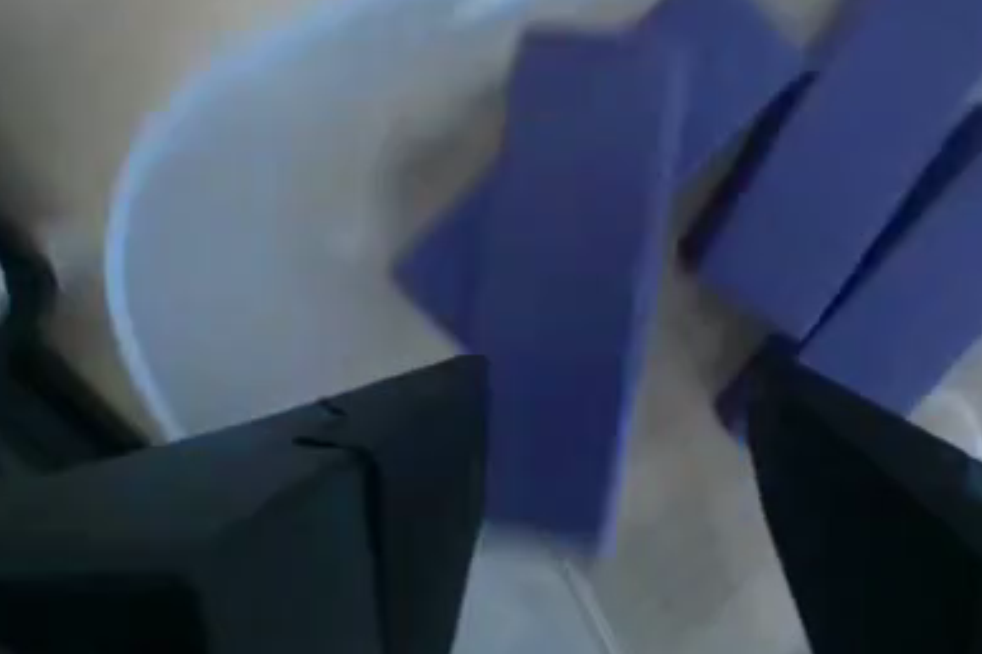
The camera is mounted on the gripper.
How far should you strafe to line up with the dark blue-purple blocks at pixel <838, 143> (centimeters)? -> right by 3.7
how far do I still have to push forward to be even with the dark blue-purple blocks at pixel <838, 143>
Give it in centimeters. Just the number. -> 3.3
